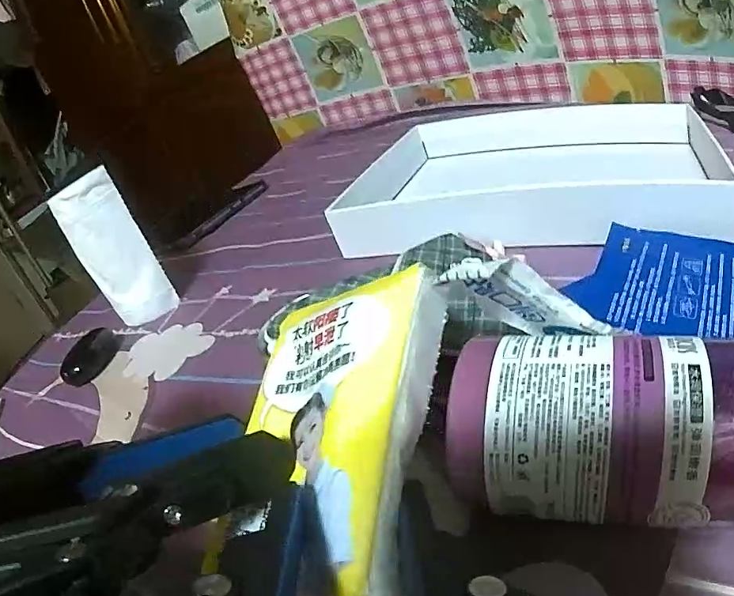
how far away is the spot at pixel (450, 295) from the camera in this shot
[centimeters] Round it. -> 15
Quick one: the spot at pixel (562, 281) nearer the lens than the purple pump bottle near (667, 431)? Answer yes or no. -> no
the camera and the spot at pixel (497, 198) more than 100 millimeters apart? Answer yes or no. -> yes
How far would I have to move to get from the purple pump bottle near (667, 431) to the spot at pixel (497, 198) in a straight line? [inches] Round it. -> 8
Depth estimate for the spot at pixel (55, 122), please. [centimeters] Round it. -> 125
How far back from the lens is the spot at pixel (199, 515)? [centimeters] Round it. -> 11
